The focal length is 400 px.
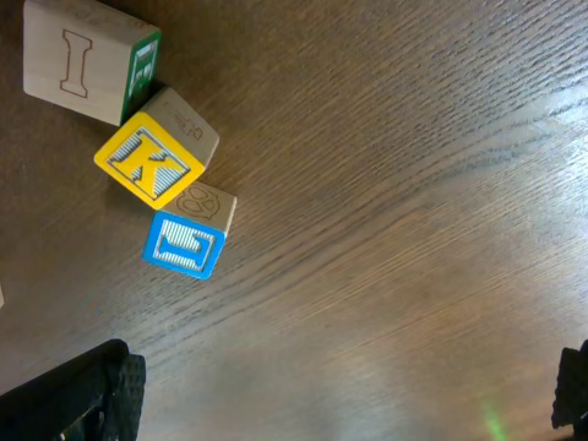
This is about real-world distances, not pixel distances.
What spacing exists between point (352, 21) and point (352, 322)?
172 mm

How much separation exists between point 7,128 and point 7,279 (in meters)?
0.096

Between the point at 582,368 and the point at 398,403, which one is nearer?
the point at 582,368

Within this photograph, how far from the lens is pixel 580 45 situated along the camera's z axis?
148 millimetres

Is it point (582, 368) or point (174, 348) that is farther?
point (174, 348)

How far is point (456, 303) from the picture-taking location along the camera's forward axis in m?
0.236

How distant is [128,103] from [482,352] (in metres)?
0.259

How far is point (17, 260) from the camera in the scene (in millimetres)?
224

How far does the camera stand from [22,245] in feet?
0.713

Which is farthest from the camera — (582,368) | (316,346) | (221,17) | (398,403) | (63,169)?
(398,403)

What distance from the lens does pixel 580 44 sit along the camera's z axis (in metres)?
0.148

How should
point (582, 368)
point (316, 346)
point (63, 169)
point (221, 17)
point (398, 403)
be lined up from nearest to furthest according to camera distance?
1. point (582, 368)
2. point (221, 17)
3. point (63, 169)
4. point (316, 346)
5. point (398, 403)

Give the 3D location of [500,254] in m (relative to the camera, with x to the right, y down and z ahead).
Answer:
(0.115, 0.019, 0.212)

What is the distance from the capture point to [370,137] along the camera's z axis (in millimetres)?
175

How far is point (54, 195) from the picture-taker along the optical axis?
199mm

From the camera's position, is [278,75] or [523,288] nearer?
[278,75]

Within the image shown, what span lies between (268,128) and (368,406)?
0.775 ft

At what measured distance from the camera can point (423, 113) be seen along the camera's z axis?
0.168 meters

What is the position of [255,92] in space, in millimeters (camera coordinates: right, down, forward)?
(-15, -53, 166)

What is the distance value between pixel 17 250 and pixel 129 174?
109 millimetres

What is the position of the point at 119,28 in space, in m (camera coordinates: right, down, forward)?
(-0.056, -0.062, 0.134)

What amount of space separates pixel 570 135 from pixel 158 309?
0.237 m

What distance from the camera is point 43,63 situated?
13.2 cm
